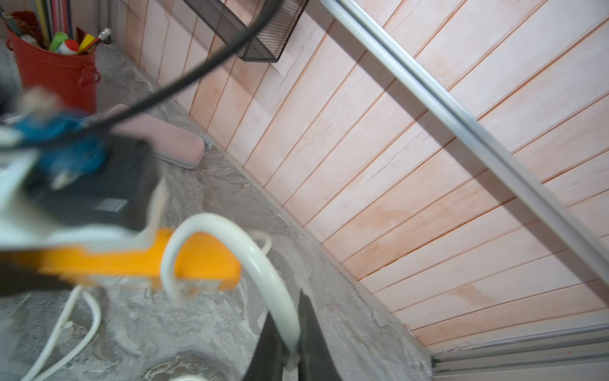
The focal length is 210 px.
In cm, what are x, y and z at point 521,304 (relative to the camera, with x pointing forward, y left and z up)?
(41.4, -44.7, -21.1)

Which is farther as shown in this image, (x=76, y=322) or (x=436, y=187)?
(x=436, y=187)

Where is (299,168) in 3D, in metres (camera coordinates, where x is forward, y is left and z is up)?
(0.515, -0.017, 0.043)

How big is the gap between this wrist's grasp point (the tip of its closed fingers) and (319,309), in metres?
0.389

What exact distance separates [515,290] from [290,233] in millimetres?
458

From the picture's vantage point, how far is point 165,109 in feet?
1.699

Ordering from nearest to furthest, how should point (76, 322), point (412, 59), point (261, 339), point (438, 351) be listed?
point (261, 339)
point (76, 322)
point (412, 59)
point (438, 351)

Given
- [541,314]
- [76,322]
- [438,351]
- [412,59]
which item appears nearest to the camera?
[76,322]

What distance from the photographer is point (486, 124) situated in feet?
1.112

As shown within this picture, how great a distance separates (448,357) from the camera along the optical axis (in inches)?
20.18

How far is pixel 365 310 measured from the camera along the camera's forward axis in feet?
1.648

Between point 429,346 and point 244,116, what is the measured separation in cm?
71.5

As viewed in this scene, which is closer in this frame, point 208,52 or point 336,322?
point 336,322

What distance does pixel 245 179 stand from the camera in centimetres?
52.7

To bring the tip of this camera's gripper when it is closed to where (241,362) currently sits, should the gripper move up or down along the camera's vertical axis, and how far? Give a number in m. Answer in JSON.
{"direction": "down", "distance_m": 0.190}

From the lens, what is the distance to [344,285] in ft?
1.672

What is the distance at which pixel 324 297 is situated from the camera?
46.0 centimetres

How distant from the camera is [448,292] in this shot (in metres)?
0.468

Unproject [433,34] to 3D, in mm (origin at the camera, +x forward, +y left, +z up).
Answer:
(322, -215, 217)

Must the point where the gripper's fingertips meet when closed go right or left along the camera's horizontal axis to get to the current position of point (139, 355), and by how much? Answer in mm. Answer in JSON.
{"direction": "left", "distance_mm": 189}

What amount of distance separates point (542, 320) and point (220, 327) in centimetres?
59.7

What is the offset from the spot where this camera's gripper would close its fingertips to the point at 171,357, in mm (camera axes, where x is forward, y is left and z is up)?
(181, 157, -155)

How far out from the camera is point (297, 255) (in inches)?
19.03

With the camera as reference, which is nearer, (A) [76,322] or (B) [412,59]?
(A) [76,322]

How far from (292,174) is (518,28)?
1.391 ft

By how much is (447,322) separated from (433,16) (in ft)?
1.898

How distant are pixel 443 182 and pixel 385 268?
23.0 centimetres
